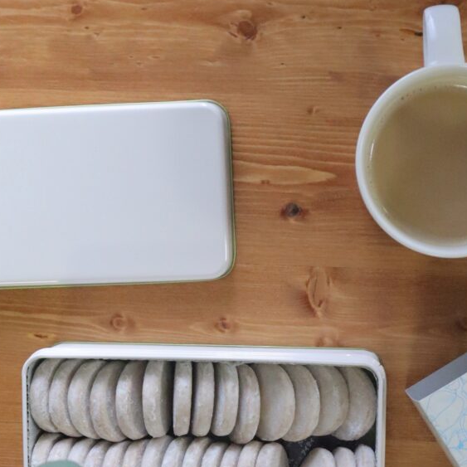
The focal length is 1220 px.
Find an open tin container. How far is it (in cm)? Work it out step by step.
Position in the image: (292, 449)
Edge pixels: (21, 373), (383, 464)
Apparent size = sqrt((383 - 21)**2 + (464 - 373)**2) = 373 px
Real size ~ 18.9 cm
Depth = focal length * real size / apparent size = 1220 * 18.9 / 373 = 61.8 cm
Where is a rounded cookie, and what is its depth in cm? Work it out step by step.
Position in the image: (105, 401)
Edge pixels: (104, 440), (108, 361)
Apparent size = sqrt((108 - 104)**2 + (440 - 361)**2) = 79 px
Real size ~ 4.0 cm
Depth = focal length * real size / apparent size = 1220 * 4.0 / 79 = 61.8 cm
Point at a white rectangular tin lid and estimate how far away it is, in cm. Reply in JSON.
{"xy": [59, 196], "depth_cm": 63.7}
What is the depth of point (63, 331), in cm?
66.8
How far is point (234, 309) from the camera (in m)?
0.661
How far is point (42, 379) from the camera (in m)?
0.625
